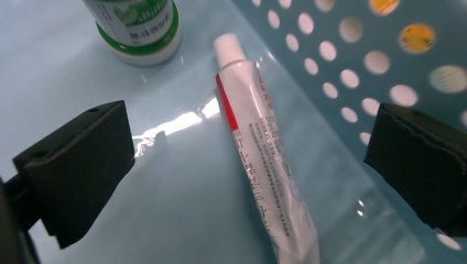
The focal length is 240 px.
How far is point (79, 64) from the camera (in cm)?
12.7
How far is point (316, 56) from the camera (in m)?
0.108
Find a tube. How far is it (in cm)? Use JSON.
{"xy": [264, 160], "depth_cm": 10.9}
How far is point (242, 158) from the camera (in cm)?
11.5
